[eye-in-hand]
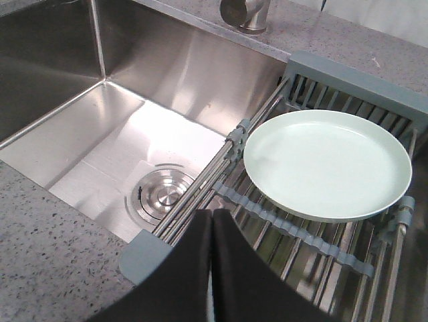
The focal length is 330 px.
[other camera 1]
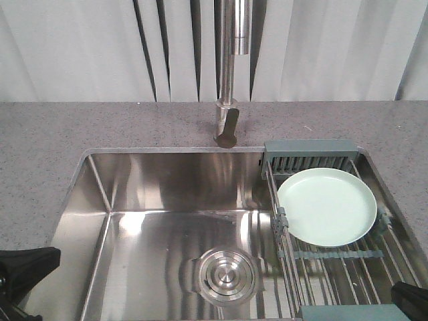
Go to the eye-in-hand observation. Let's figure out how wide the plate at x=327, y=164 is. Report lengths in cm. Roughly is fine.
17 centimetres
